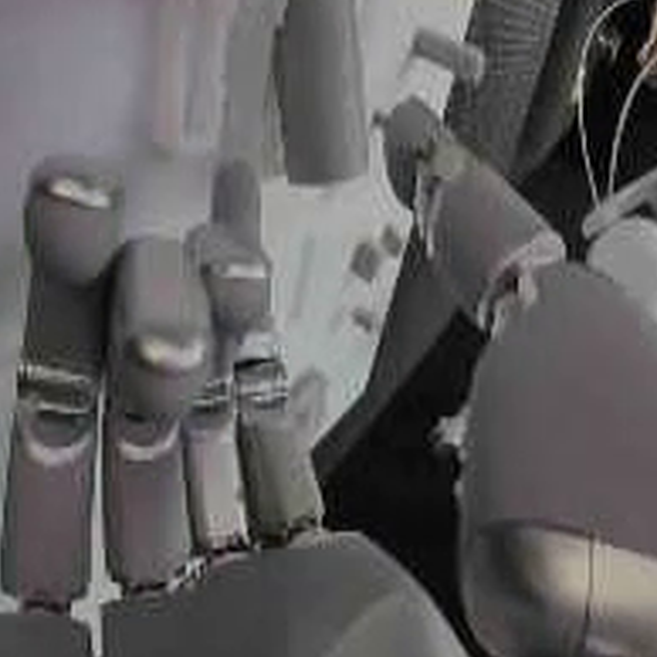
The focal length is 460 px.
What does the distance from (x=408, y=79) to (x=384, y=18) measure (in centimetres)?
5.3

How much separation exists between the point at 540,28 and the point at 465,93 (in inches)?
9.94

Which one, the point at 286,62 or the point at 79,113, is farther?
the point at 286,62

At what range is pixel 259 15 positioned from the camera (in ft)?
0.48

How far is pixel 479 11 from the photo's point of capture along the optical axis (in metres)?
0.32

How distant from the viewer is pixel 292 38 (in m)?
0.14

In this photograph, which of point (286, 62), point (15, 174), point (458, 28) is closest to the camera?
point (15, 174)

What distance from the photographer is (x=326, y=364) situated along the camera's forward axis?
0.36 metres

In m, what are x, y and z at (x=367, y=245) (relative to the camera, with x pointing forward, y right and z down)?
(0.307, 0.027, -0.045)

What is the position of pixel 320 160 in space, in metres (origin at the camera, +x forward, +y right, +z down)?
(0.155, -0.003, -0.047)

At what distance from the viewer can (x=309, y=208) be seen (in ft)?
0.77

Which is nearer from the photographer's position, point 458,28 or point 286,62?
point 286,62

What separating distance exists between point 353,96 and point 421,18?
133 mm

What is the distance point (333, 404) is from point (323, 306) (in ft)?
0.41

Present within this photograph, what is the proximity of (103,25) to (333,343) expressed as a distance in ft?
0.86

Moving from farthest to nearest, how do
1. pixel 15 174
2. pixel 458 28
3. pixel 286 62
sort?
pixel 458 28 > pixel 286 62 > pixel 15 174

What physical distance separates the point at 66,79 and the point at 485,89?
412 millimetres

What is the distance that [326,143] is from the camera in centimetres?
15.2

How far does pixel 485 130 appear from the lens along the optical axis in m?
0.47

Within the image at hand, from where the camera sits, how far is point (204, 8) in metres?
0.13

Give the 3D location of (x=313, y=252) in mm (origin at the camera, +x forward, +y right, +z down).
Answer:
(259, -9, -35)

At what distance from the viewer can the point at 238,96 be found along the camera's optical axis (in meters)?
0.16
